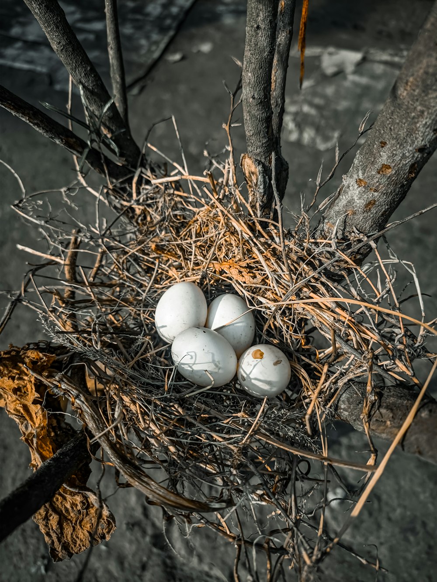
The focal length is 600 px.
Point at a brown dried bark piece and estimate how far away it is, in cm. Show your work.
Location: (74, 522)
Endpoints: (43, 535), (108, 508)
Size in the image = √((108 - 43)² + (535 - 508)²) = 70 px
Physical size ≈ 3.0 cm
Distance from the camera = focal length × physical size / size in the image = 600 × 3.0 / 70 = 25.7 cm
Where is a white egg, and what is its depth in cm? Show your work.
Location: (204, 356)
Endpoints: (175, 339), (234, 375)
Size in the image = √((234 - 175)² + (375 - 339)²) = 69 px
Physical size ≈ 3.2 cm
Distance from the camera = focal length × physical size / size in the image = 600 × 3.2 / 69 = 27.8 cm
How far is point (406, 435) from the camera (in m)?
0.228
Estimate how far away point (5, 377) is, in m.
0.260
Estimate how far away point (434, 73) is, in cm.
20.1
